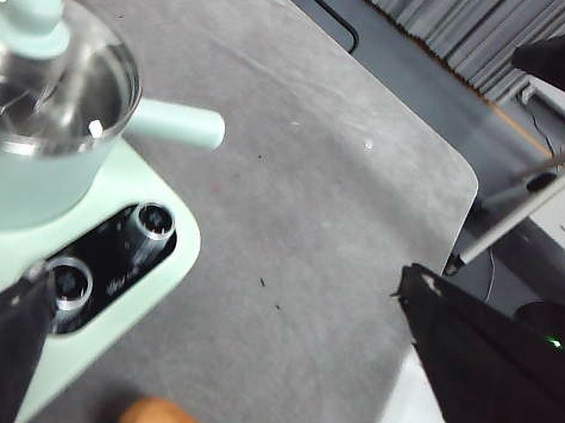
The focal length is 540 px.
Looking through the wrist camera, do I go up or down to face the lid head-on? up
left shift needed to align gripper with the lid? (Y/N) Y
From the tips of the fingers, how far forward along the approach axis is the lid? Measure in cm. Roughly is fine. 22 cm
